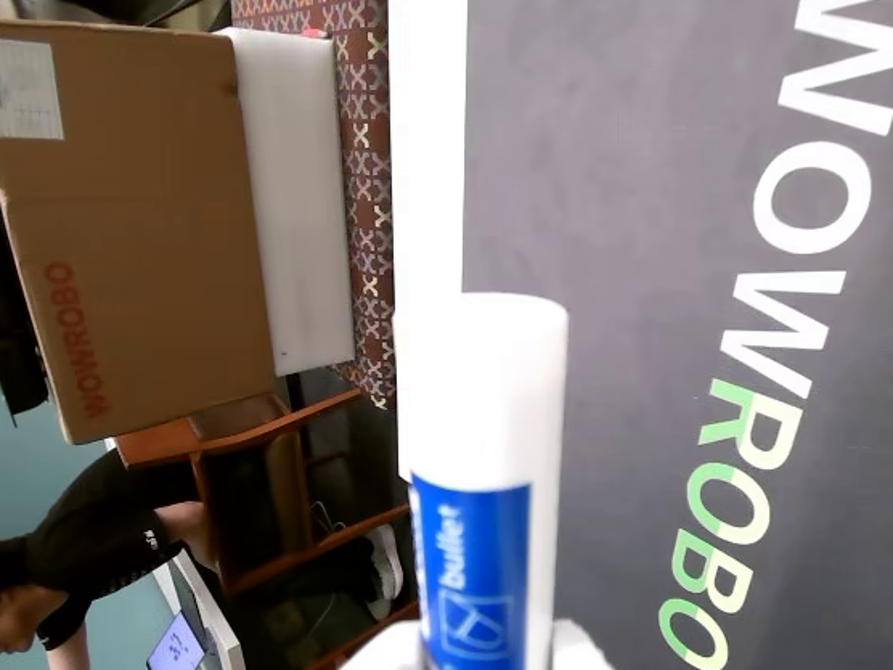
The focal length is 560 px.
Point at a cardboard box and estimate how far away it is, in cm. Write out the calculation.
Position in the image: (124, 188)
Opposite edges: (104, 27), (154, 423)
Apparent size = √((154 − 104)² + (423 − 27)²) = 399 px
Actual size ≈ 40.1 cm
Distance = focal length × actual size / apparent size = 560 × 40.1 / 399 = 56.3 cm
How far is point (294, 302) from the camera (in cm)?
70.3
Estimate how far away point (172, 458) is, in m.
1.397
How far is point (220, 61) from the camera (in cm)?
55.1
